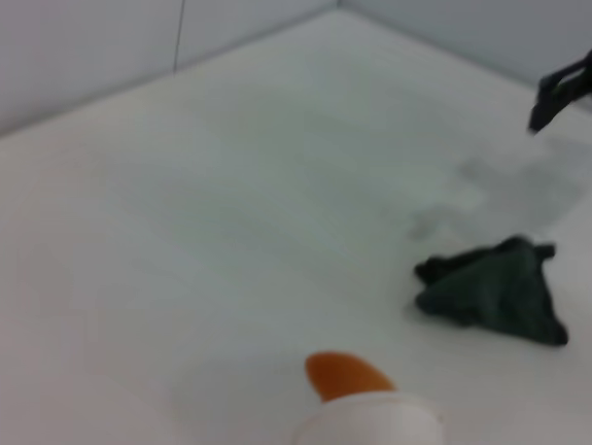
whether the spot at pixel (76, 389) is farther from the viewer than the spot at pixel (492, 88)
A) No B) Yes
A
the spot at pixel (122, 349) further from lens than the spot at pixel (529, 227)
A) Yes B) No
B
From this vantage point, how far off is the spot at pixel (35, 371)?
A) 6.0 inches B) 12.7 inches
B
